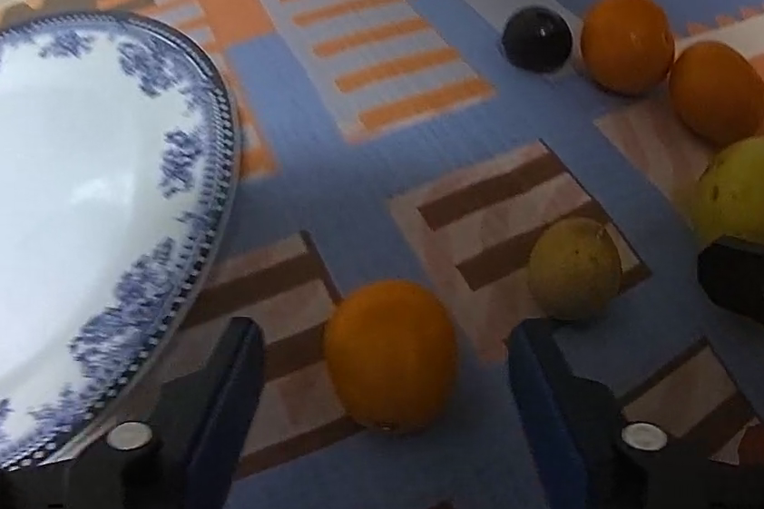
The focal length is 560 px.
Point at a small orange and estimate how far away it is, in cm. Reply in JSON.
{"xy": [390, 355], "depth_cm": 11.5}
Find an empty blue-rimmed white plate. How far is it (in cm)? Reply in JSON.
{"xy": [3, 208], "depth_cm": 16.8}
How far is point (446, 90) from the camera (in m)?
0.209
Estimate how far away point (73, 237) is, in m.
0.160
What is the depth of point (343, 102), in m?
0.204
